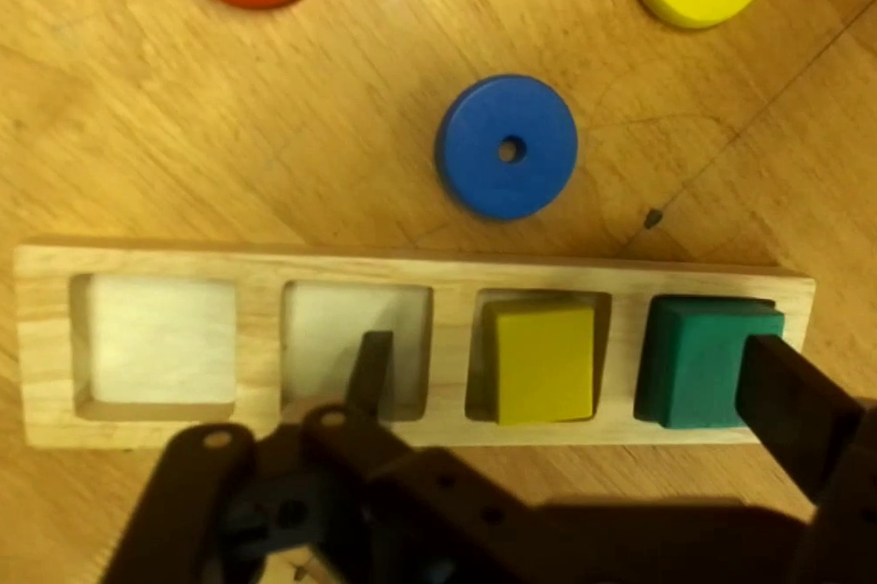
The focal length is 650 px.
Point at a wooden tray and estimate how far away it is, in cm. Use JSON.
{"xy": [447, 271], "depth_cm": 17.0}
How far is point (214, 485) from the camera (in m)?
0.10
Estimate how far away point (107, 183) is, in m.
0.17
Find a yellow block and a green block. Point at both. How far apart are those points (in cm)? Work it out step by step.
Yellow block: pixel (545, 364), depth ~ 16.9 cm
Green block: pixel (706, 364), depth ~ 17.4 cm
Offset across the image ~ 4.4 cm
Depth offset = 17.4 - 16.9 = 0.5 cm
Distance = sqrt(offset across the image**2 + depth offset**2) = sqrt(4.4**2 + 0.5**2) = 4.4 cm
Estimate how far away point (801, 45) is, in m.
0.19
